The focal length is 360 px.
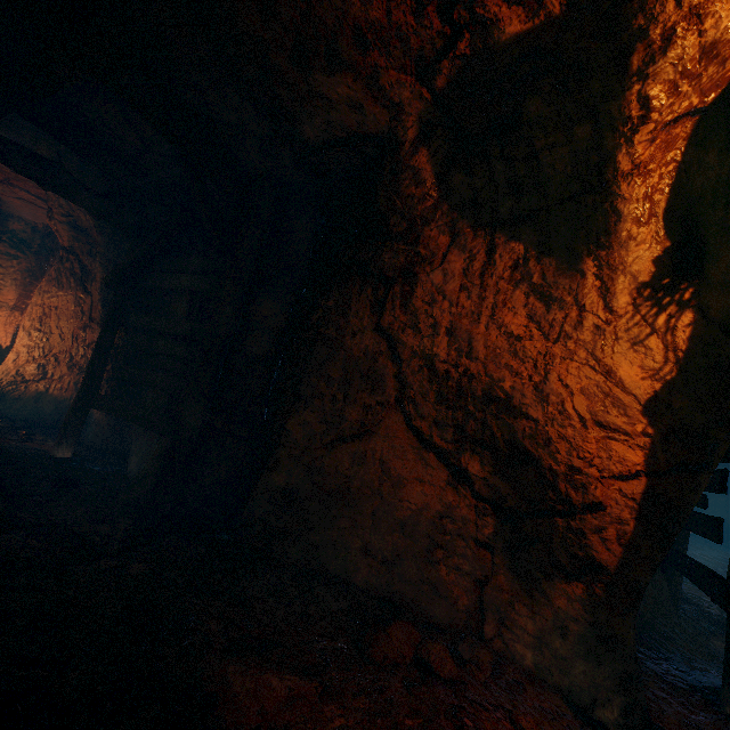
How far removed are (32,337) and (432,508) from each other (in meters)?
8.97

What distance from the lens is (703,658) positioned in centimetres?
412

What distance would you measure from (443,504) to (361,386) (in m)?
1.45

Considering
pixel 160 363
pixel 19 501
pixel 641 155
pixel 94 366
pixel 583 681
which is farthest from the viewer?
pixel 94 366

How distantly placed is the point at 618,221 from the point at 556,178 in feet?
2.35

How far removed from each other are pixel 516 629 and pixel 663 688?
4.99 ft

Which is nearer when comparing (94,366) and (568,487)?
(568,487)

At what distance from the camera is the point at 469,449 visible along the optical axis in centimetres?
343

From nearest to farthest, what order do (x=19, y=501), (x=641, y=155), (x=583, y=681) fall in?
(x=641, y=155) → (x=583, y=681) → (x=19, y=501)

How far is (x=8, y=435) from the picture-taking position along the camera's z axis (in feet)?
19.3

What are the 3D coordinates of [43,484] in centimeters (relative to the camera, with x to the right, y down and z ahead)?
(-372, 138, 423)

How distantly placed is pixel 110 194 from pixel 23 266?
5837mm

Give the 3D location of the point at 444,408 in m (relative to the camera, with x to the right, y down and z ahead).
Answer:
(0.78, 0.43, 3.57)

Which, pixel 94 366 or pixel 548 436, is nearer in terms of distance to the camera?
pixel 548 436

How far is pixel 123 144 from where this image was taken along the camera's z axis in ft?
16.5

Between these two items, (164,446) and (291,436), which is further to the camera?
(164,446)

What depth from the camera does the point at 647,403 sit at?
280 centimetres

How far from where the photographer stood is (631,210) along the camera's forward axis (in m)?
2.79

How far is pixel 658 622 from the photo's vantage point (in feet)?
14.8

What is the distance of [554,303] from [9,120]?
7829mm

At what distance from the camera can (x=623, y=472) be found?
109 inches

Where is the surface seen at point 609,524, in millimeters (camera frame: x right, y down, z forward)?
(1854, 1206, 2766)

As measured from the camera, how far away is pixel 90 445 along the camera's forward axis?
20.9 ft
